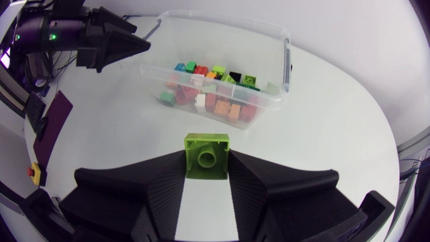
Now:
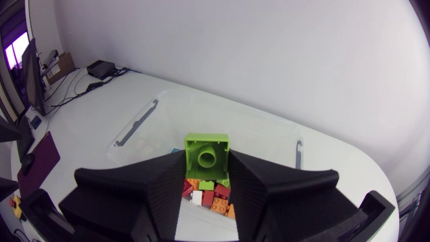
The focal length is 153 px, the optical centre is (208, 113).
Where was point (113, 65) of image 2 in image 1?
[114, 13]
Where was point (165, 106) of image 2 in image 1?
[168, 26]
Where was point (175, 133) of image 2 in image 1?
[178, 49]
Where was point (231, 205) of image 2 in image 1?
[232, 105]
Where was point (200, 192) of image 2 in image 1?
[203, 95]
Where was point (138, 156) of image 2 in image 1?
[147, 66]
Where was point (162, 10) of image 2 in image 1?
out of view
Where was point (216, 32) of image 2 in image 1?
out of view
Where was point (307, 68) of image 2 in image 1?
out of view
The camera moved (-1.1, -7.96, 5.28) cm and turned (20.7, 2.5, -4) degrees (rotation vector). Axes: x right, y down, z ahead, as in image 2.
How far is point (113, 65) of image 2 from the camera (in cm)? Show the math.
Match in image 1: (114, 13)
Lens distortion: too large to triangulate
Estimated depth ≈ 73.7 cm
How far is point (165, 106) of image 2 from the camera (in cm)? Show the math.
Match in image 1: (168, 26)
Lens distortion: too large to triangulate
Estimated depth ≈ 30.8 cm
